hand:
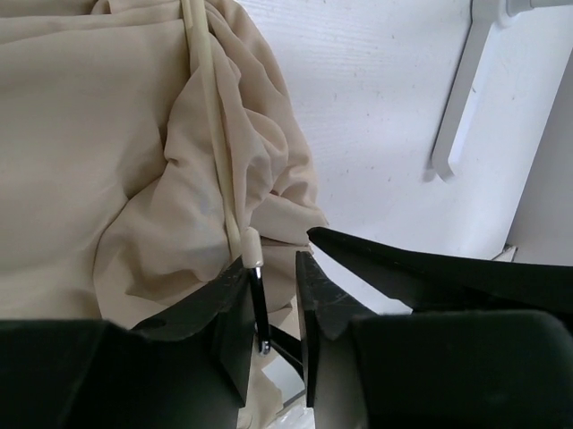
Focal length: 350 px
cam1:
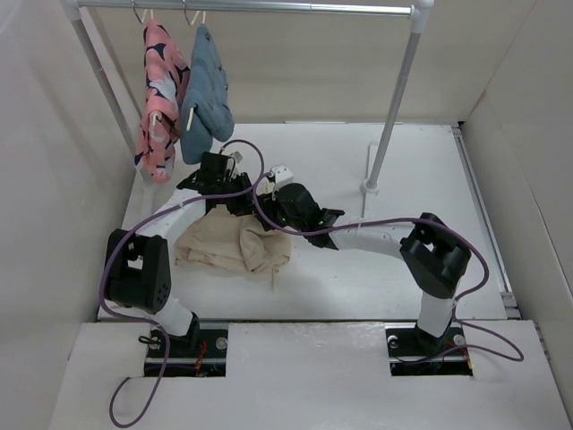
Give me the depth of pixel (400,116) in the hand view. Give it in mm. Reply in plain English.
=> I'd say 329 mm.
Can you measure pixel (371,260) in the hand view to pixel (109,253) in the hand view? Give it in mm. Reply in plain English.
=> approx 126 mm
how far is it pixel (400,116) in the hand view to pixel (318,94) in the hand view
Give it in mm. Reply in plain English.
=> The distance is about 110 mm.
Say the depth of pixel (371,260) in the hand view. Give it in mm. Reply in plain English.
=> Depth: 156 mm.
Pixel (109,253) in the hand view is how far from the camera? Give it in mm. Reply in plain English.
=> I'd estimate 173 mm.
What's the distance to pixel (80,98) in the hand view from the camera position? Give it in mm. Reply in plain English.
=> I'd estimate 143 mm.
